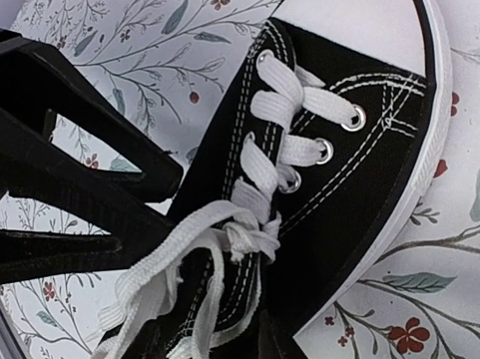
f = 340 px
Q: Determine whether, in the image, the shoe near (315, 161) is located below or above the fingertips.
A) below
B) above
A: B)
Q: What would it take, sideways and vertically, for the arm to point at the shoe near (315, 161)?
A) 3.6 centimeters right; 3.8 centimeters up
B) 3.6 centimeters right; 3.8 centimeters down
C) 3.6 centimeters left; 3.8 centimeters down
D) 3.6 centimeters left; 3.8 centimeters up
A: A)
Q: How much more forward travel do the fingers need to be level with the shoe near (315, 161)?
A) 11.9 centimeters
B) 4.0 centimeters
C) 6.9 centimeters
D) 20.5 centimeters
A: B)
